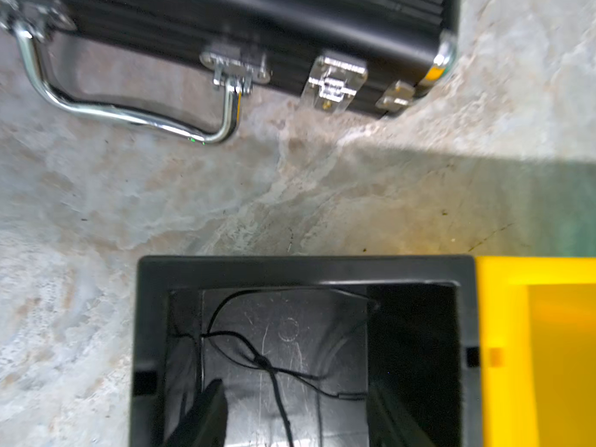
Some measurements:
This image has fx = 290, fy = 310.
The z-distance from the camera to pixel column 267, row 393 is sixteen centimetres.
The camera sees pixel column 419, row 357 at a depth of thirteen centimetres.
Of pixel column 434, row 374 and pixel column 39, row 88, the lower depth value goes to pixel column 434, row 374.
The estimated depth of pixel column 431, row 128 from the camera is twenty centimetres.
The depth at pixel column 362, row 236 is nineteen centimetres.
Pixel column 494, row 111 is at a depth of twenty-one centimetres.
